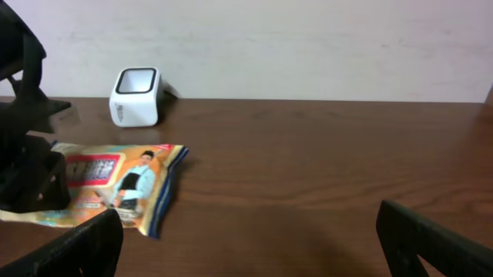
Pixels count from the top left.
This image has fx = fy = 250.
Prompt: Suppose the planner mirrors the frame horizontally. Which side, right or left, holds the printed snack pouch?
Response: Right.

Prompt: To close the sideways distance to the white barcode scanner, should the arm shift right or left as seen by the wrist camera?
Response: Left.

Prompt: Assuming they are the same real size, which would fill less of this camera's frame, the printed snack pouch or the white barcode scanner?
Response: The white barcode scanner.

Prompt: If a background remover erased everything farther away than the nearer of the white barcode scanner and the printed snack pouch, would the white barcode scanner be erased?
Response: Yes.

